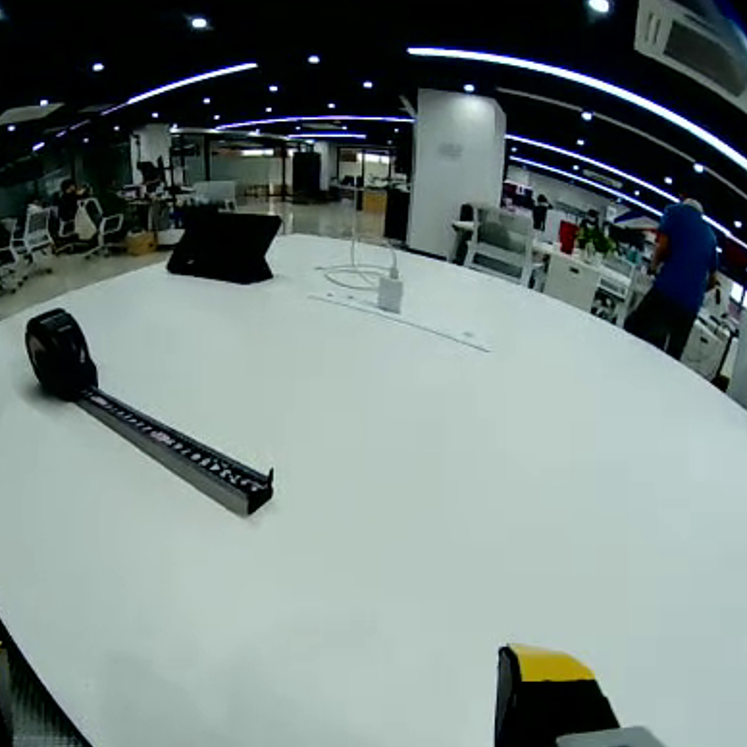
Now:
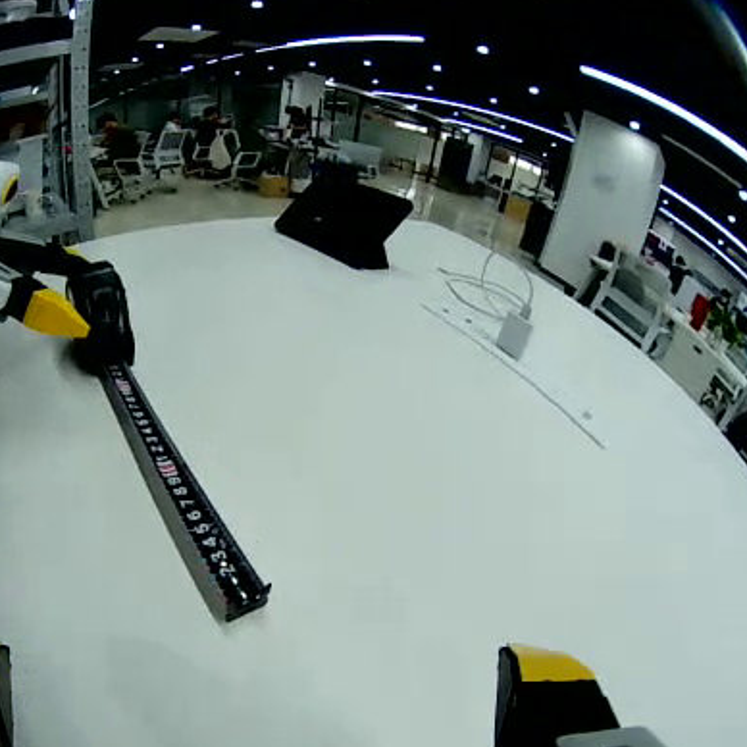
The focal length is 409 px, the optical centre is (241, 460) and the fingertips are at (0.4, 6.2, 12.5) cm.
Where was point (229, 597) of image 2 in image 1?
[244, 492]
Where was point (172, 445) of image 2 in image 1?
[157, 422]
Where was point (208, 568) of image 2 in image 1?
[222, 483]
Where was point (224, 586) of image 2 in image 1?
[237, 487]
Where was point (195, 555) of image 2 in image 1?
[204, 482]
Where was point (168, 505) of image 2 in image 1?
[171, 459]
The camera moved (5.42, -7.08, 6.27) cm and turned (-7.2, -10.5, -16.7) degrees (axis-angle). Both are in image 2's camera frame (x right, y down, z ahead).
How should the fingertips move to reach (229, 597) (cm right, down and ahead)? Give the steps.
Match in image 1: (244, 492)
Lens distortion: small
Corrected for the turn = (244, 492) rotated by (7.2, 10.5, 16.7) degrees = (317, 452)
Parallax in y = 452 - 597 = -145 px
Pixels from centre = 452 - 460 = -8 px
Depth = (focal length * move down - pixels from centre * move ahead) / parallax = (409 * (-7.08) - (-8) * 6.27) / (-145) = (-2895.72 - (-50.16)) / (-145) = -2845.56 / (-145) = 19.6 cm
Right of the camera: about -0.6 cm
Down from the camera: about 6.9 cm
From the fingertips = (right, down, depth) - fingertips = (-0.6, 6.9, 19.6) - (0.4, 6.2, 12.5) = (-1.0, 0.7, 7.1) cm
Would the fingertips close on that exact spot? no
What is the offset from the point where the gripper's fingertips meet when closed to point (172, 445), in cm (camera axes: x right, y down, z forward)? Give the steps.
Match in image 1: (157, 422)
Lens distortion: small
Corrected for the turn = (157, 422) rotated by (7.2, 10.5, 16.7) degrees = (253, 359)
Parallax in y = 359 - 445 = -86 px
Pixels from centre = 359 - 460 = -101 px
Depth = (focal length * move down - pixels from centre * move ahead) / parallax = (409 * (-7.08) - (-101) * 6.27) / (-86) = (-2895.72 - (-633.27)) / (-86) = -2262.45 / (-86) = 26.3 cm
Right of the camera = (x - centre x) * depth / focal length = (172 - 241) * 26.3 / 409 = -4.4 cm
Down from the camera = (y - centre y) * depth / focal length = (445 - 460) * 26.3 / 409 = -1.0 cm
From the fingertips = (right, down, depth) - fingertips = (-4.4, -1.0, 26.3) - (0.4, 6.2, 12.5) = (-4.8, -7.2, 13.8) cm
Would the fingertips close on that exact spot? no
